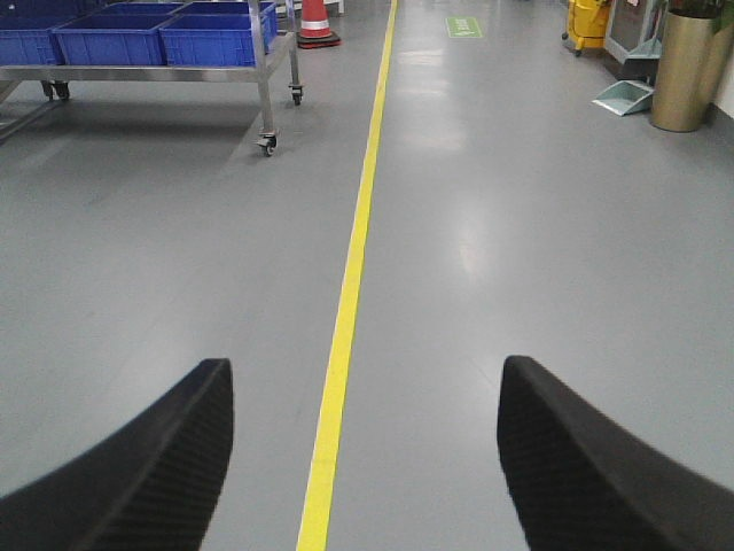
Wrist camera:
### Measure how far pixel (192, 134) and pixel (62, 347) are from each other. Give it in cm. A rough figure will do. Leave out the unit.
159

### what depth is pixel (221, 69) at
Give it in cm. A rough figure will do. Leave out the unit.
256

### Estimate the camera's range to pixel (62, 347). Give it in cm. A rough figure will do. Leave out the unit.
162

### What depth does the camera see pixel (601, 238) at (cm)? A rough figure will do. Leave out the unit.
205

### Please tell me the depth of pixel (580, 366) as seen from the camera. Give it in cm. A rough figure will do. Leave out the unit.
152

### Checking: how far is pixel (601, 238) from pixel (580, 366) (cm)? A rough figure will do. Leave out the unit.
69

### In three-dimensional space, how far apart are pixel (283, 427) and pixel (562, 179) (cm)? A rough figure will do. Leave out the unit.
167

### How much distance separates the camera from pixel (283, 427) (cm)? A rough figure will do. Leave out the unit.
137

